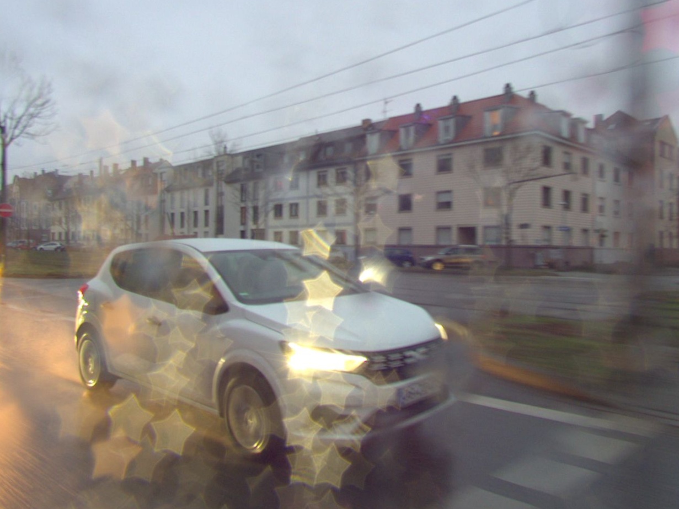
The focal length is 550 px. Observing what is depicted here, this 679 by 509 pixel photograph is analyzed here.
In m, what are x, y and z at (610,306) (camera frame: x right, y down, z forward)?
(6.08, 1.13, 12.20)

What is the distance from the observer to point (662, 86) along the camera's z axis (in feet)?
17.3

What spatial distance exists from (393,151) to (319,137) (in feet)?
55.8

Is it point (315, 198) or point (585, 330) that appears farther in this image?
point (315, 198)

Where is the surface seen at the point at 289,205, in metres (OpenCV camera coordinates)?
(-5.58, -5.27, 61.21)

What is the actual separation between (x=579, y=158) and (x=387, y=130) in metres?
18.6

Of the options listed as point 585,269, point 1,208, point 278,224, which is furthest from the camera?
point 278,224

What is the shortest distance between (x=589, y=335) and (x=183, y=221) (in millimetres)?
75755

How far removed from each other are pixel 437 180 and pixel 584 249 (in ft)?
45.0

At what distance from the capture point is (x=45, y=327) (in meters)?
9.74

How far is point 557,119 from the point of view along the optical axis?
4380 cm

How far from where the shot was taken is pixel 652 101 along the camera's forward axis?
5.29m

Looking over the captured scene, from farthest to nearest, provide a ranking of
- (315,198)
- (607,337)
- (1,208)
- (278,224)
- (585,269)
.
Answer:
(278,224), (315,198), (585,269), (1,208), (607,337)

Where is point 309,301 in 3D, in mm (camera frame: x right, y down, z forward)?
(-263, 396, 4832)

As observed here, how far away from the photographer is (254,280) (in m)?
5.12

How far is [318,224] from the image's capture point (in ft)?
189

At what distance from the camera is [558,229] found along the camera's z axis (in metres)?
42.9

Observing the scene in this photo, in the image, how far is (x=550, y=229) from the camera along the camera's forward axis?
42.0 m

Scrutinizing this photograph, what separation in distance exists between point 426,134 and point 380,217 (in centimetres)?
852

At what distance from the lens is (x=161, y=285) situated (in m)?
5.02

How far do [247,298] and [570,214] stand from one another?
146 feet

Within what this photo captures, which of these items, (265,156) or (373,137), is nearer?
(373,137)

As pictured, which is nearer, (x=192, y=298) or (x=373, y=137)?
(x=192, y=298)
